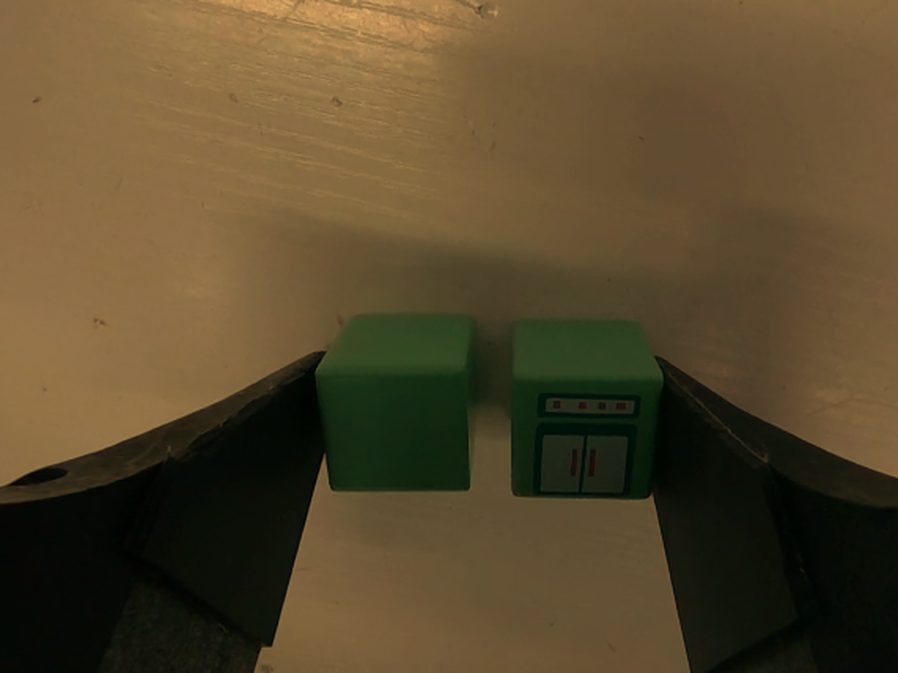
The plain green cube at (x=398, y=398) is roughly 1 inch across.
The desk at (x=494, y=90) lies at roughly 5 inches from the camera.
